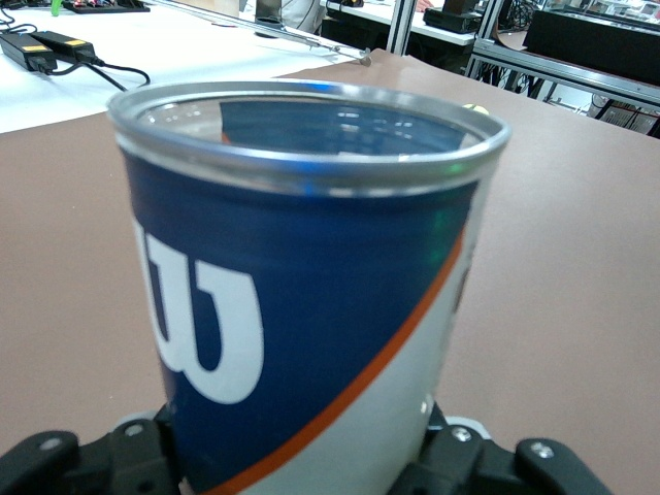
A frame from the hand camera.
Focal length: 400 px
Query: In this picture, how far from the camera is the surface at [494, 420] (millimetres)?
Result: It's roughly 265 millimetres from the lens.
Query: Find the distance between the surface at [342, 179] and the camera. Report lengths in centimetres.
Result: I'd estimate 6 centimetres.
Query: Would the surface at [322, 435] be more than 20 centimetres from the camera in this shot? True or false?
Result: false
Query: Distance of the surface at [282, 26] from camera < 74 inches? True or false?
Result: true
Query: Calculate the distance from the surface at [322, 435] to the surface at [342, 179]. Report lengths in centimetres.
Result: ~6 centimetres
